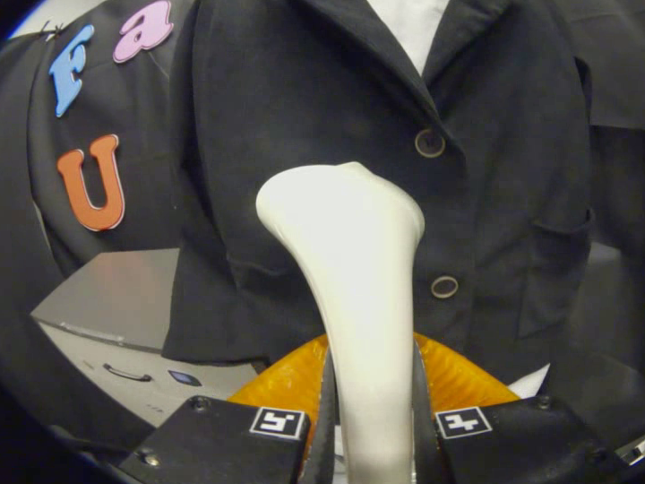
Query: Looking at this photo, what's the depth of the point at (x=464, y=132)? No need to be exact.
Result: That's 7 in.
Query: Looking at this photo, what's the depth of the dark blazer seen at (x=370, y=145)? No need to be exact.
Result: That's 8 in.
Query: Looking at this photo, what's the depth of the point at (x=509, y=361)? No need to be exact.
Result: That's 10 in.
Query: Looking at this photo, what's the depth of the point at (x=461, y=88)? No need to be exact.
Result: That's 7 in.
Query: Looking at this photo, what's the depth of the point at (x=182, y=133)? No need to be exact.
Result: That's 10 in.
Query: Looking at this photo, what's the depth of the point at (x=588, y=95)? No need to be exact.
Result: That's 7 in.
